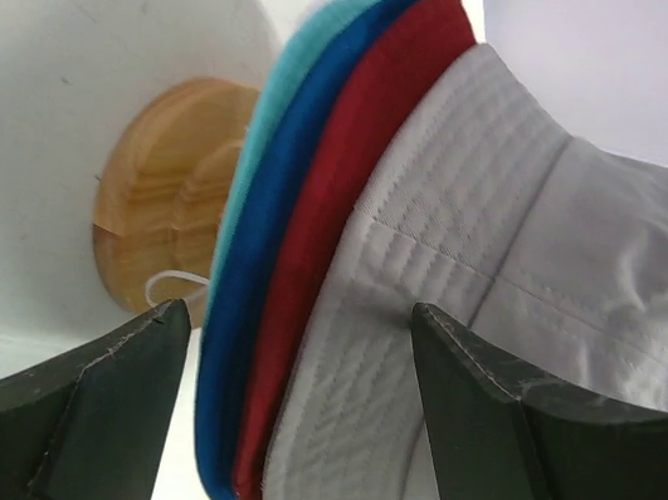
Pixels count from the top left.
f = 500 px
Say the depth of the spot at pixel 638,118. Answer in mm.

Measured from the camera, the spot at pixel 638,118 is 832 mm away.

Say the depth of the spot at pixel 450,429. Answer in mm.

Measured from the camera, the spot at pixel 450,429 is 106 mm away.

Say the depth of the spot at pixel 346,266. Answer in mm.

Measured from the camera, the spot at pixel 346,266 is 147 mm away.

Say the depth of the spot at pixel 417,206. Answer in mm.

Measured from the camera, the spot at pixel 417,206 is 154 mm away.

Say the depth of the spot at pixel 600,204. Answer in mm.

Measured from the camera, the spot at pixel 600,204 is 165 mm away.

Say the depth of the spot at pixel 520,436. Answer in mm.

Measured from the camera, the spot at pixel 520,436 is 70 mm away.

